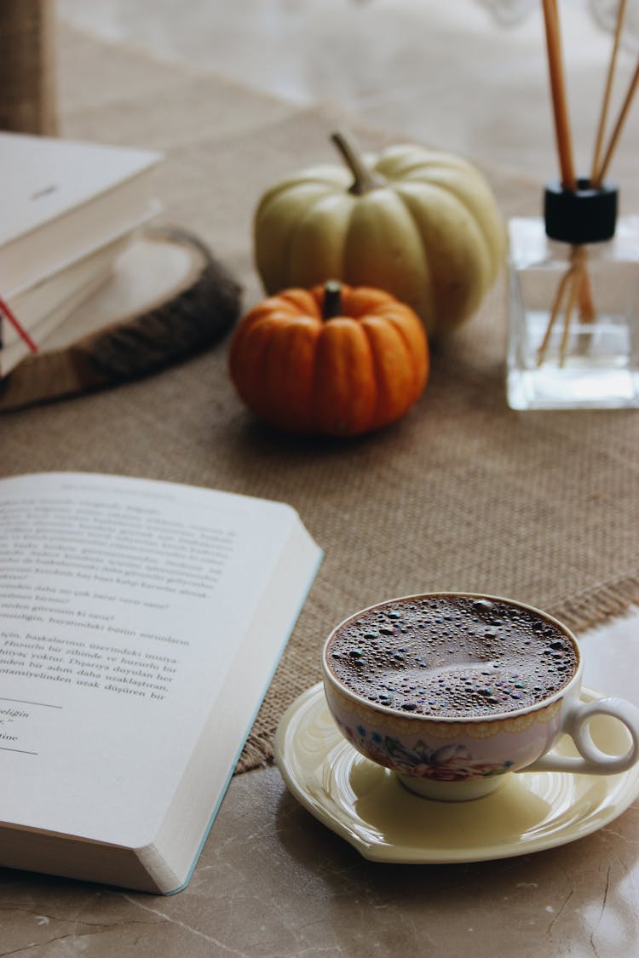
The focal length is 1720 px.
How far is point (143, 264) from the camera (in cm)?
82.4
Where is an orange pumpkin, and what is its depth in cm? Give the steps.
Pixel: (330, 359)
Edges: (230, 361), (428, 358)
Size in pixels = sqrt((428 - 230)**2 + (361 - 358)**2) = 198 px
Physical size ~ 8.1 cm
Distance = focal length * physical size / size in pixels = 1720 * 8.1 / 198 = 70.4 cm
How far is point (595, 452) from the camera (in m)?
0.71
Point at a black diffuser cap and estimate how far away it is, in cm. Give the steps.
Pixel: (580, 213)
Edges: (544, 214), (616, 211)
Size in pixels = sqrt((616 - 544)**2 + (214 - 211)**2) = 72 px
Physical size ~ 2.9 cm
Distance = focal length * physical size / size in pixels = 1720 * 2.9 / 72 = 69.3 cm
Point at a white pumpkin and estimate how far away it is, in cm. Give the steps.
Pixel: (386, 231)
Edges: (256, 215), (505, 243)
Size in pixels = sqrt((505 - 256)**2 + (243 - 215)**2) = 251 px
Physical size ~ 11.1 cm
Distance = focal length * physical size / size in pixels = 1720 * 11.1 / 251 = 76.1 cm
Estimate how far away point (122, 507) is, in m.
0.61
